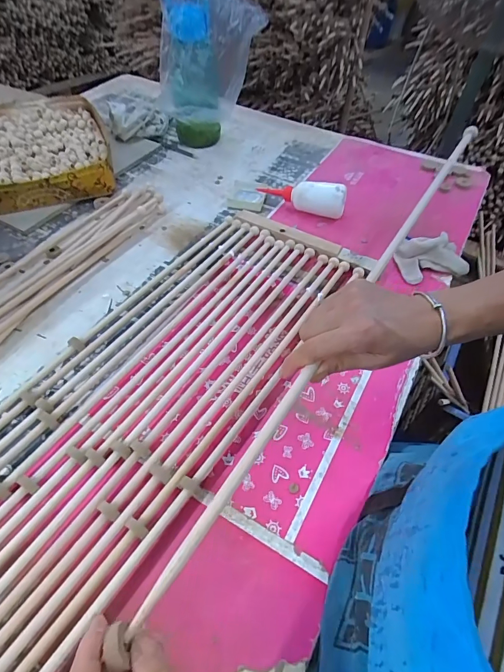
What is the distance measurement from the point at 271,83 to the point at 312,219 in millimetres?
949

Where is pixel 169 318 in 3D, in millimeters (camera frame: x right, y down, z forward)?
(-126, -26, 574)

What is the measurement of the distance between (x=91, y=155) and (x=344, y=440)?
0.769m

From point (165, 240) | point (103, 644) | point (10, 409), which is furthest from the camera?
point (165, 240)

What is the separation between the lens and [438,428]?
831mm

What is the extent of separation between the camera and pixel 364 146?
0.911 metres

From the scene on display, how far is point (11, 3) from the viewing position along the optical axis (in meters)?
1.924

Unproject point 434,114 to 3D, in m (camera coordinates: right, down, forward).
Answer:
(0.633, -0.769, 1.305)

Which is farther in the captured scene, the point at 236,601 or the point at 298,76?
the point at 298,76

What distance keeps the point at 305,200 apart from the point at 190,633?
65.8 centimetres

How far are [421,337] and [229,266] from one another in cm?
38.0

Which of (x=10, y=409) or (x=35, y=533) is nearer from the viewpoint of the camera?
(x=35, y=533)

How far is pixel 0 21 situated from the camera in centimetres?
193.4

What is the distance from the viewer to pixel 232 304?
585mm

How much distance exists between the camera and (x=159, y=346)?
1.783 ft

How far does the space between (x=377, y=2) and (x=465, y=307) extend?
160.2 centimetres

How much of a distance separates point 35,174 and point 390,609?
2.911 feet

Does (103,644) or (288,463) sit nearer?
(103,644)

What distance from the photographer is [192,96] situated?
869mm

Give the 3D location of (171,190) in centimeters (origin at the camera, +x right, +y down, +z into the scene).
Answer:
(-16.7, -30.3, 78.4)

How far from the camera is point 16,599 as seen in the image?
348 millimetres

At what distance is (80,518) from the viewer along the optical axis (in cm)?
38.7

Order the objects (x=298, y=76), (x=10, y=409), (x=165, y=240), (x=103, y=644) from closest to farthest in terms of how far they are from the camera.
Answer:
(x=103, y=644), (x=10, y=409), (x=165, y=240), (x=298, y=76)
